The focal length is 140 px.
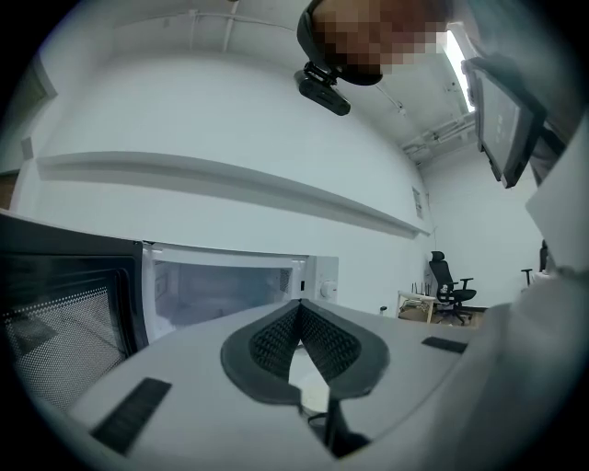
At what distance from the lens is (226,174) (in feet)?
2.421

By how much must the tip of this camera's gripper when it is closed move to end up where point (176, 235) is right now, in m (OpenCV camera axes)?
(-0.651, -0.054, 0.506)

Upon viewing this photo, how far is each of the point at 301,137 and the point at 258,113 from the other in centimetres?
34.8

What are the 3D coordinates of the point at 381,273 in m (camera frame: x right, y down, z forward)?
(0.919, 0.413, 1.318)

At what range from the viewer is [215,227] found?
0.717 meters

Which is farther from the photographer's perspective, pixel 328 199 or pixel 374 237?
pixel 374 237

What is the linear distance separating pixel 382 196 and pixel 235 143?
1.362 m

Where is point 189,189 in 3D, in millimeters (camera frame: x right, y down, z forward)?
(-610, -260, 664)

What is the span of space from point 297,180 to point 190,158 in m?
0.623

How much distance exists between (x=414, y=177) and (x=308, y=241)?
8.138 feet

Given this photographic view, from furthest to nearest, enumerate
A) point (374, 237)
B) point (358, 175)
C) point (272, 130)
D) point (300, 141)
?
point (374, 237) → point (358, 175) → point (300, 141) → point (272, 130)

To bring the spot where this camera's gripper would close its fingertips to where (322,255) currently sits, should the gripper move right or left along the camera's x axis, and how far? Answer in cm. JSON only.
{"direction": "right", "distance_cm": 19.3}

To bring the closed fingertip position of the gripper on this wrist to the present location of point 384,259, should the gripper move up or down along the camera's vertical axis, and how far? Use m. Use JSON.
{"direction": "down", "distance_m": 0.219}

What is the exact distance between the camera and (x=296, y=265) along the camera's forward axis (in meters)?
0.310

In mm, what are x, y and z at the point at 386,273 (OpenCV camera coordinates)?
(1011, 431, 1360)

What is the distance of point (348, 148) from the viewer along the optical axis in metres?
1.102

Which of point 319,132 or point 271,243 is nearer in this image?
point 271,243

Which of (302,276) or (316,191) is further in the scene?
(316,191)

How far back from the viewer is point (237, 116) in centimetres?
68.9

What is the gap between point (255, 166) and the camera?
0.716 metres

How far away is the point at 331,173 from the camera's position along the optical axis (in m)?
0.961

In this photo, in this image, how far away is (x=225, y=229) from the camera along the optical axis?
0.741 metres

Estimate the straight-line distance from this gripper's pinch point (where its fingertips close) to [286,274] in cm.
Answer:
22.1

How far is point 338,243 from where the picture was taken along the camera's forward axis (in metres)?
1.086

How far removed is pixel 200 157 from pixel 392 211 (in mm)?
1710

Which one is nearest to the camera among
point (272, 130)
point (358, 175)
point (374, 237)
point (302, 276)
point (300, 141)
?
point (302, 276)

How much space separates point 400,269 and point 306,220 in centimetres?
152.3
